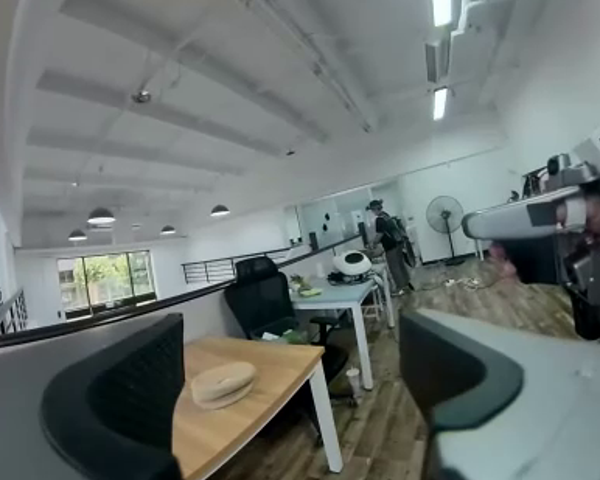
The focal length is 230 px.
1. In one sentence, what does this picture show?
It shows a white office space with desks, a black chair and a person standing in the background, viewed from a camera on a gripper.
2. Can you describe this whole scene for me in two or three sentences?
This is a bright, white-walled office with a wooden floor, seen through a wide-angle lens with dark gripper jaws at the bottom edge. A wooden-topped table with a beige rounded object on it stands in front, with a black office chair and another desk behind it. Further back, a person stands near a large standing fan, and there are hanging lamps and a window on the left.
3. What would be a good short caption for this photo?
A gripper's view of a bright office
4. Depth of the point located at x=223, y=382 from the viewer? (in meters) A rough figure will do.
Approximately 0.7 m.
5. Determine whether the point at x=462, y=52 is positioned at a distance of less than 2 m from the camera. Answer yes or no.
No.
